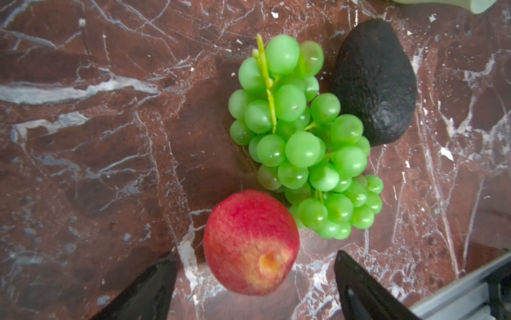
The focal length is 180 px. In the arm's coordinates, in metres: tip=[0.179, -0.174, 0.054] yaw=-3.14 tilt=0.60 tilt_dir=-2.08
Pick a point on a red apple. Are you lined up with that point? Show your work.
Red apple: at (251, 232)
Where the gripper would land, going straight down: (253, 263)
Offset right in the image: about -0.001 m
Offset up in the image: about 0.015 m
Image right, in the arm's axes = (cos(yaw), sin(yaw)) = (cos(-3.14), sin(-3.14)) = (-1.000, -0.002)
Image up, in the arm's axes = (-sin(yaw), cos(yaw)) = (0.002, -1.000)
Move = offset right * image right + offset up * image up = -0.001 * (-1.000, -0.002) + 0.015 * (0.002, -1.000) = (0.001, -0.015) m
Goal = tip + move = (0.179, -0.174) + (0.001, -0.015) = (0.180, -0.189) m
Distance to move = sqrt(0.001^2 + (-0.015)^2) = 0.015 m
Lined up (within 0.02 m)? 0.015 < 0.02, so yes
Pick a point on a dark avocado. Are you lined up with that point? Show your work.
Dark avocado: at (373, 86)
Where the gripper would land, going straight down: (253, 263)
Offset right in the image: about 0.087 m
Offset up in the image: about 0.099 m
Image right, in the arm's axes = (cos(yaw), sin(yaw)) = (cos(-3.14), sin(-3.14)) = (-1.000, -0.002)
Image up, in the arm's axes = (-sin(yaw), cos(yaw)) = (0.002, -1.000)
Move = offset right * image right + offset up * image up = 0.087 * (-1.000, -0.002) + 0.099 * (0.002, -1.000) = (-0.087, -0.099) m
Goal = tip + move = (0.179, -0.174) + (-0.087, -0.099) = (0.092, -0.273) m
Distance to move = sqrt((-0.087)^2 + (-0.099)^2) = 0.132 m
Lined up (within 0.02 m)? 0.132 >= 0.02, so no
